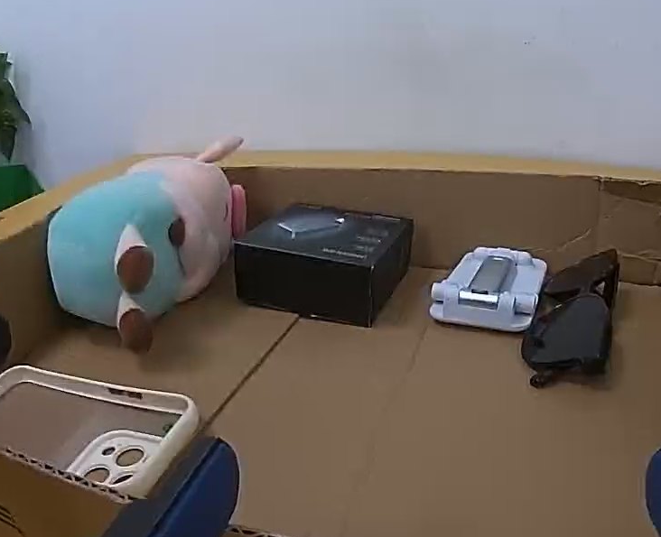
The distance separating the teal-and-pink plush pig at x=134, y=254 and the white phone stand at x=487, y=290 is roughly 0.212 m.
The white phone stand at x=487, y=290 is at a depth of 0.334 m.
From the camera's viewpoint, the closer of the black box at x=324, y=263 and point x=450, y=153 is the black box at x=324, y=263.
The camera's distance to point x=266, y=88 comes out to 0.948 m.
